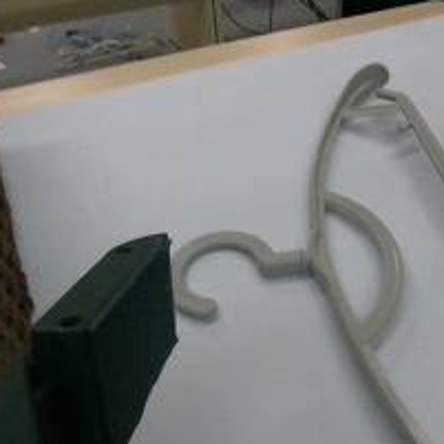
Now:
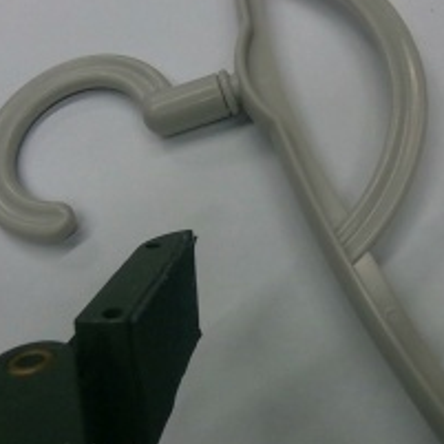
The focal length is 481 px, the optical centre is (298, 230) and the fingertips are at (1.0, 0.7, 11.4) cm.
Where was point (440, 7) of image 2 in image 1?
[416, 236]
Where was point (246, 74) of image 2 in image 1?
[314, 251]
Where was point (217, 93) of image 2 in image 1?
[298, 259]
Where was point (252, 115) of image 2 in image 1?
[314, 272]
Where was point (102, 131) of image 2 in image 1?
[233, 270]
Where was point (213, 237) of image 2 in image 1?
[286, 329]
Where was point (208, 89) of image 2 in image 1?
[293, 256]
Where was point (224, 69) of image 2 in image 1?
[302, 248]
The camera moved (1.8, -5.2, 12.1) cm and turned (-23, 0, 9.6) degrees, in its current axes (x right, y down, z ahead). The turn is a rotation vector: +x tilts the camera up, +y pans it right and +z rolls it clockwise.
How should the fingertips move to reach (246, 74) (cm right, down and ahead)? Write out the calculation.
Match in image 1: (314, 251)
Lens distortion: small
Without the rotation = (314, 251) rotated by (23, 0, -9.6) degrees = (301, 48)
Shift in x = 301 - 246 = 55 px
Pixels from centre = 301 - 298 = 3 px
Depth = (focal length * move right - pixels from centre * move ahead) / shift = (481 * 1.8 - 3 * 12.1) / 55 = (865.8 - 36.3) / 55 = 829.5 / 55 = 15.1 cm
Right of the camera = (x - centre x) * depth / focal length = (246 - 298) * 15.1 / 481 = -1.6 cm
Down from the camera = (y - centre y) * depth / focal length = (74 - 230) * 15.1 / 481 = -4.9 cm
From the fingertips = (right, down, depth) - fingertips = (-1.6, -4.9, 15.1) - (1.0, 0.7, 11.4) = (-2.6, -5.6, 3.7) cm
If I closed now, would that point be between the fingertips? no
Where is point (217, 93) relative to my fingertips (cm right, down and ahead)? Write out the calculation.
Match in image 1: (298, 259)
Lens distortion: small
Without the rotation = (298, 259) rotated by (23, 0, -9.6) degrees = (286, 60)
Shift in x = 286 - 217 = 69 px
Pixels from centre = 286 - 298 = -12 px
Depth = (focal length * move right - pixels from centre * move ahead) / shift = (481 * 1.8 - (-12) * 12.1) / 69 = (865.8 - (-145.2)) / 69 = 1011 / 69 = 14.7 cm
Right of the camera = (x - centre x) * depth / focal length = (217 - 298) * 14.7 / 481 = -2.5 cm
Down from the camera = (y - centre y) * depth / focal length = (93 - 230) * 14.7 / 481 = -4.2 cm
From the fingertips = (right, down, depth) - fingertips = (-2.5, -4.2, 14.7) - (1.0, 0.7, 11.4) = (-3.5, -4.9, 3.3) cm
If I closed now, would that point be between the fingertips? no
